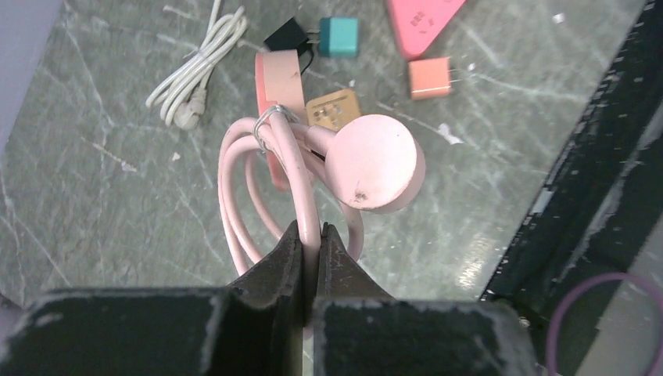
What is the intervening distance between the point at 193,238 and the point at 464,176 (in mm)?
363

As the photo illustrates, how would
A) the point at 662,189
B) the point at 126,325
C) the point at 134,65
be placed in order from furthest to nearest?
the point at 134,65 > the point at 662,189 > the point at 126,325

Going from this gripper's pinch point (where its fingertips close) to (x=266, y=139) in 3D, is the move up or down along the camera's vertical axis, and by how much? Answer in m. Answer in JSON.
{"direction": "up", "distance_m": 0.038}

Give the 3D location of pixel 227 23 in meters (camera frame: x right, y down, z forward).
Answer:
(-0.126, -0.204, 0.411)

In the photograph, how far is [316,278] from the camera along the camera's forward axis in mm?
86

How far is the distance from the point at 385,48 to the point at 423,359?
1.420 ft

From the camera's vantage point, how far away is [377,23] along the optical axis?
416 mm

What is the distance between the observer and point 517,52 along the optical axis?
15.31 inches

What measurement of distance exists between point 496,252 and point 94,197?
0.55 m

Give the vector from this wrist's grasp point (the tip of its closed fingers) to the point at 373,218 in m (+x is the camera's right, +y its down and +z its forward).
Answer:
(0.059, 0.018, 0.272)

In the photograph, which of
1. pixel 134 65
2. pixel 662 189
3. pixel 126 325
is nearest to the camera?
pixel 126 325

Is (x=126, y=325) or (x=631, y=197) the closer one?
(x=126, y=325)

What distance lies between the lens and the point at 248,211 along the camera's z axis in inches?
17.64

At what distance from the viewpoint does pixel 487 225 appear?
0.40 meters

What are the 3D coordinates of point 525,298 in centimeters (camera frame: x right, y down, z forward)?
(22.7, 12.5, 38.9)

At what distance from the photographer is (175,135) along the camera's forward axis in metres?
0.47

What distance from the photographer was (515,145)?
1.283 ft

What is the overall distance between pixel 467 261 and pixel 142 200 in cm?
44.3

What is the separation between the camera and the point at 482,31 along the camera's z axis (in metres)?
0.40

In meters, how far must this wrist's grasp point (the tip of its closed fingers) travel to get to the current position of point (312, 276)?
0.06

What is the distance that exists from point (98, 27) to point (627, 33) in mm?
677

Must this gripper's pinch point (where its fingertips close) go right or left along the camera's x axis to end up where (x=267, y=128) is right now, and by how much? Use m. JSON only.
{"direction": "left", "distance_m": 0.020}

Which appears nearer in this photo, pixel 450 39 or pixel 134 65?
pixel 450 39

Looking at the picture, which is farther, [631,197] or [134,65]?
[134,65]

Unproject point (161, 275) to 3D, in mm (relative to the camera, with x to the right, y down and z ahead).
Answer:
(-238, 120, 473)

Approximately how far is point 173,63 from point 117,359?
51.5cm

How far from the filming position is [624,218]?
0.37 meters
